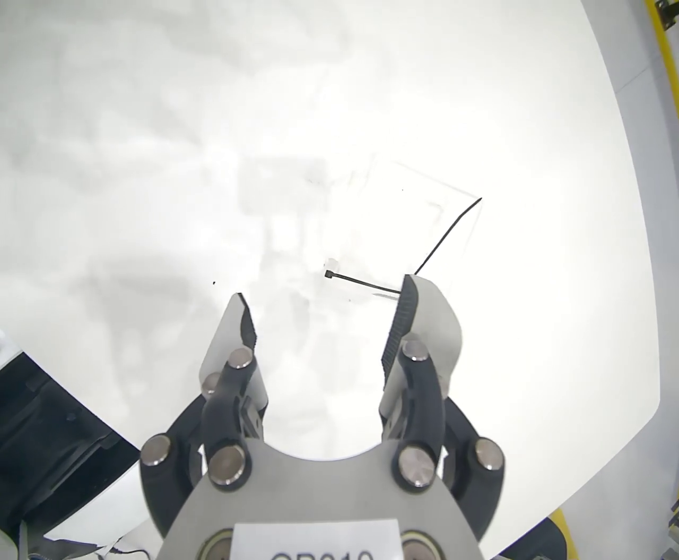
Question: How far does the camera sit from pixel <557, 356>? In inches, please.
Answer: Depth: 11.8 inches.

Question: Measure the straight-line distance from pixel <580, 276> to pixel <237, 218>. In inches, please.
Answer: roughly 14.5 inches

Question: I'd like to know which is nearer the camera: pixel <229, 390> or pixel <527, 302>.
Answer: Pixel <229, 390>, by the look of it.

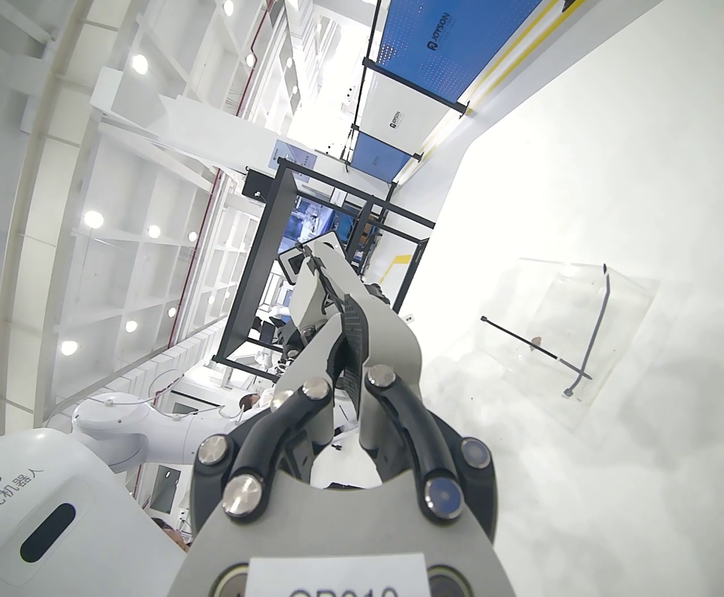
Question: How far does the camera sit from pixel <146, 233>? In inches, please.
Answer: Depth: 141.8 inches.

Question: Measure the straight-line distance from pixel <133, 351> to pixel <415, 98>. In inches, please.
Answer: roughly 195.9 inches

Question: I'd like to know which is nearer the camera: pixel <47, 226> or pixel <133, 351>.
Answer: Pixel <47, 226>, by the look of it.

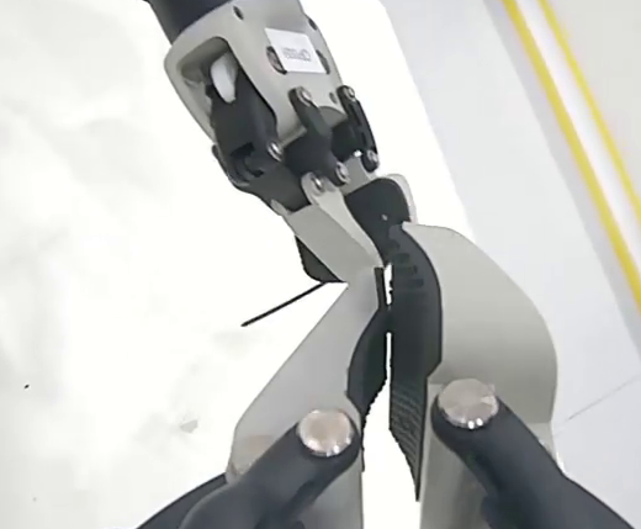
Question: How far does the camera sit from pixel <280, 312>? In inches, please.
Answer: Depth: 18.0 inches.

Question: Measure the straight-line distance from pixel <488, 308> to pixel <598, 337>. In inches, please.
Answer: roughly 72.6 inches

Question: I'd like to know which is nearer the camera: pixel <488, 308> or pixel <487, 220>.
Answer: Pixel <488, 308>, by the look of it.

